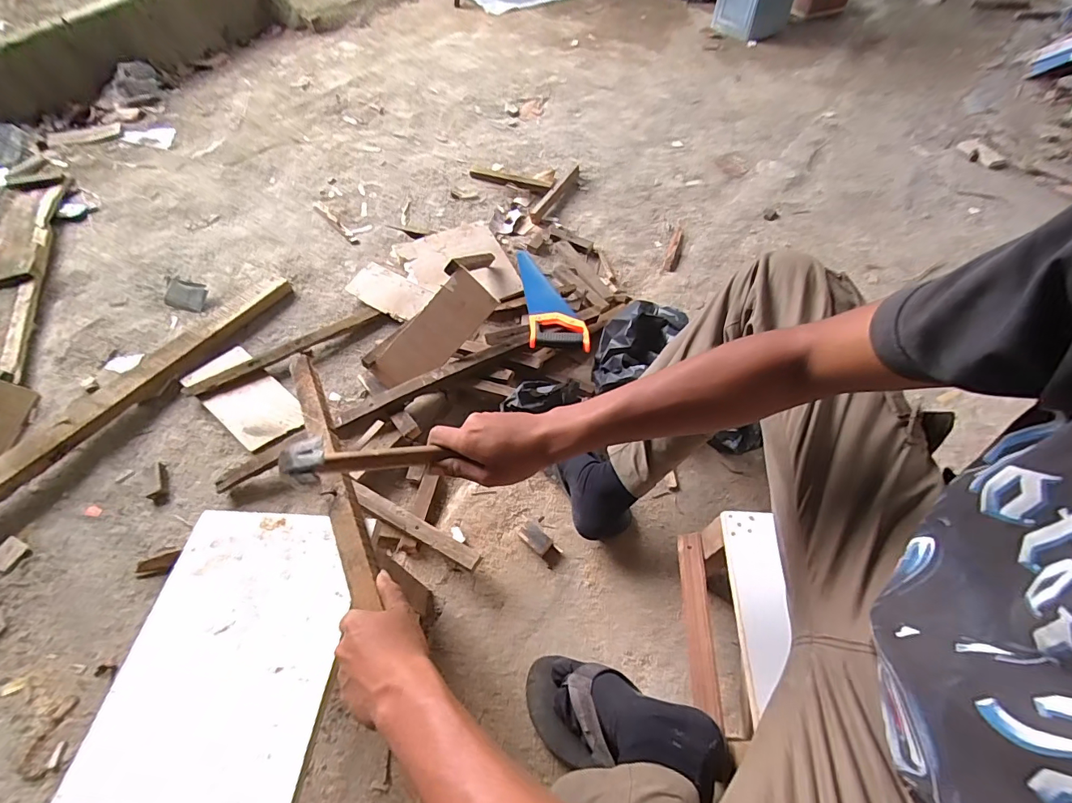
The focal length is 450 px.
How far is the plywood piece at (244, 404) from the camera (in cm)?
94.9
